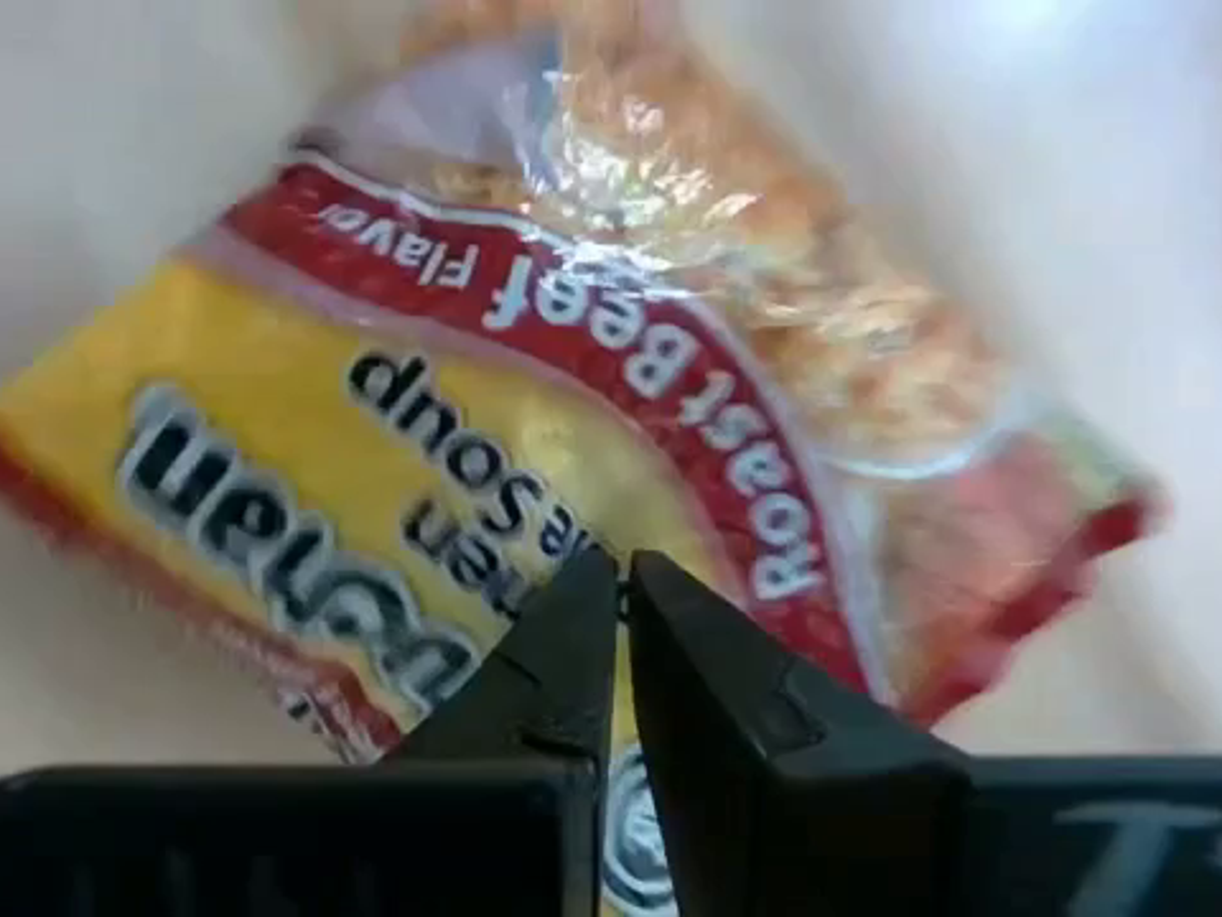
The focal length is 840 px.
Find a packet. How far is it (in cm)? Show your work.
Location: (548, 332)
Edges: (308, 722), (831, 182)
Apparent size = √((831 - 308)² + (722 - 182)²) = 752 px
True size ≈ 11.5 cm
Depth = focal length × true size / apparent size = 840 × 11.5 / 752 = 12.8 cm
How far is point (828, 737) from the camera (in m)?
0.062
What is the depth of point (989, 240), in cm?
15.5
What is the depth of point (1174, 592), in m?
0.169
